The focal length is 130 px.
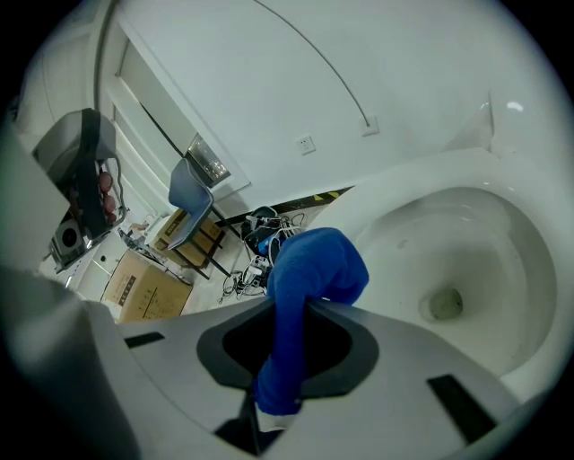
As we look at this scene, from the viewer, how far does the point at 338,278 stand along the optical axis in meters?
0.110

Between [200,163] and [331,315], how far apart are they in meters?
2.020

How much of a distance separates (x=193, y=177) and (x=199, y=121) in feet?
1.294

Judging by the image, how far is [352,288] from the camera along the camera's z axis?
114 mm

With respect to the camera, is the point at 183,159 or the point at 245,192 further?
the point at 245,192

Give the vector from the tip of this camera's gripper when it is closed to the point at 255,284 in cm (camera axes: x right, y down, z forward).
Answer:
(-15.8, 21.2, 51.7)

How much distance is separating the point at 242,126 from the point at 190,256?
1.149 metres

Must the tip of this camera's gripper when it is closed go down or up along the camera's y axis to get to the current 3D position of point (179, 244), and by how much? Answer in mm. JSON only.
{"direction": "down", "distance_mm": 46}

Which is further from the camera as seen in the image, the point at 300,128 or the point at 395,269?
the point at 300,128

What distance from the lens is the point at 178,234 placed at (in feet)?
2.841

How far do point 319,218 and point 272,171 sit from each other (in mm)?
803

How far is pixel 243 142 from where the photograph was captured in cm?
78.0

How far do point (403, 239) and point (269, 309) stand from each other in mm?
269

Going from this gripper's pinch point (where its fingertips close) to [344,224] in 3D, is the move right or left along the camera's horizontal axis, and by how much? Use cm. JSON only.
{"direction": "right", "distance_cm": 8.2}

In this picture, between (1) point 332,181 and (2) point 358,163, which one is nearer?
(2) point 358,163

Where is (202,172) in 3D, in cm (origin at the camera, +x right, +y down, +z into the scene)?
(-112.9, -75.5, 151.1)

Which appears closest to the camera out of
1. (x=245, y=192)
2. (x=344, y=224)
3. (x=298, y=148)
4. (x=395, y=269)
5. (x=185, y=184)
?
(x=344, y=224)

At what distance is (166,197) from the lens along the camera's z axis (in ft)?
5.967

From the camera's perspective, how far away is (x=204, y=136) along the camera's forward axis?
29.99 inches

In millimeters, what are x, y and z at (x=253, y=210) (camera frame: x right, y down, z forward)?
(-344, -187, 1279)

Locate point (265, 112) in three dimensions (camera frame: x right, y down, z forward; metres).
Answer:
(-0.127, -0.645, 0.604)

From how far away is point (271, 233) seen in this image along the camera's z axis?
2.585 feet

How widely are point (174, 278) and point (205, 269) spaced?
308 mm

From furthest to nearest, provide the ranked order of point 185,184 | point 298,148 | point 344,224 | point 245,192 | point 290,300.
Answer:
point 245,192, point 185,184, point 298,148, point 344,224, point 290,300

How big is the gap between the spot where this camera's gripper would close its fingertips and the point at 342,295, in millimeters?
57

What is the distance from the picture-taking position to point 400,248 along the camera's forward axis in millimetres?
212

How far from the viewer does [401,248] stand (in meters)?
0.211
